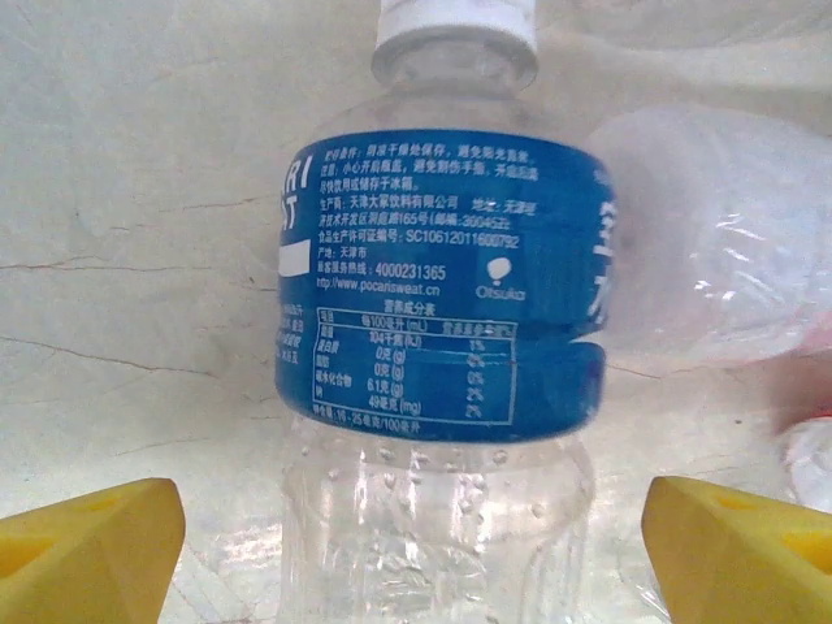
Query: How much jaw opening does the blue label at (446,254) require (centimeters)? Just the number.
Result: 5.4
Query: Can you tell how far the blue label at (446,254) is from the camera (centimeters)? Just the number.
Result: 7.2
